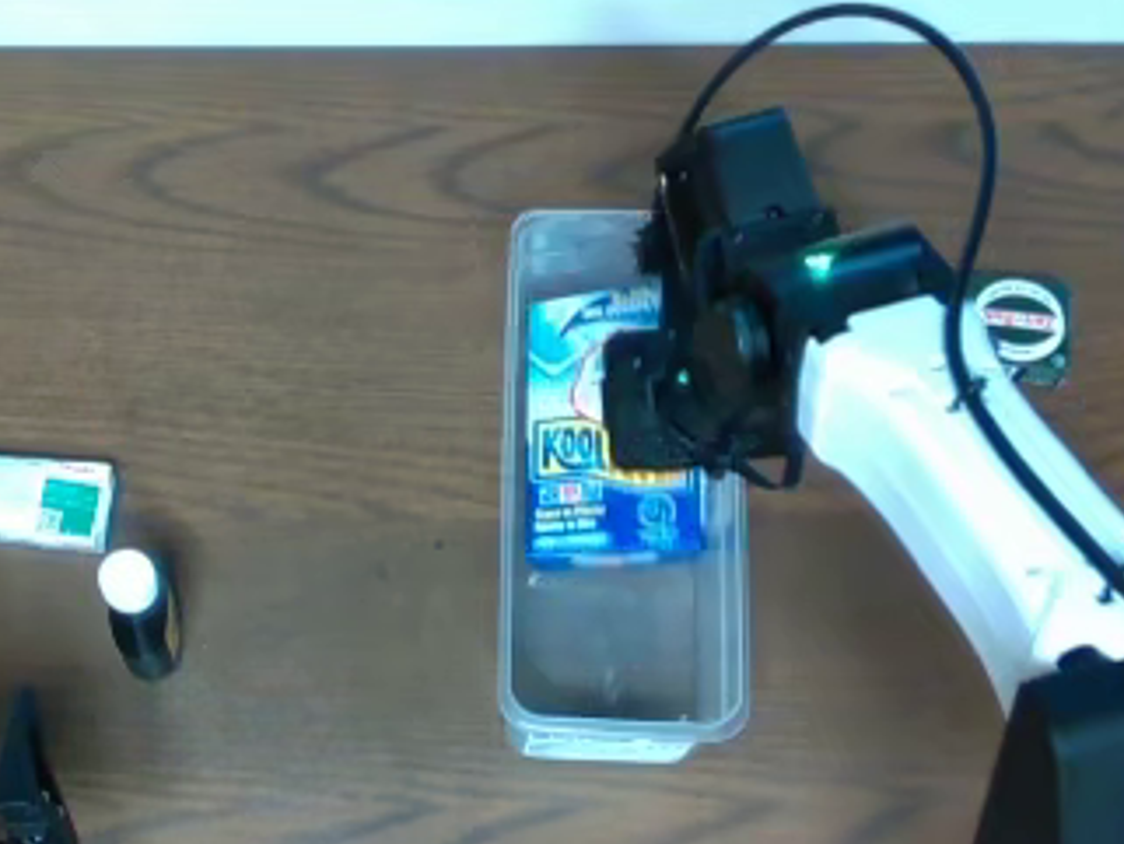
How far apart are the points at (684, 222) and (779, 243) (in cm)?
5.0
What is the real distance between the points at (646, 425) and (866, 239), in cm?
17.8
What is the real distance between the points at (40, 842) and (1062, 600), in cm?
43.2
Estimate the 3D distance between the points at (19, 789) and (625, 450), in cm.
33.3
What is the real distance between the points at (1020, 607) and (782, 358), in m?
0.157
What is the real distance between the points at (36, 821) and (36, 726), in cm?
6.0
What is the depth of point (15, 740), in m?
0.721
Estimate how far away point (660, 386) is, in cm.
78.6
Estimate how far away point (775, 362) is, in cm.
62.8
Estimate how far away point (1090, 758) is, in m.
0.462
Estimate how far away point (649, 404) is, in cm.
79.1
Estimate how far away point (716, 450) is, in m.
0.794
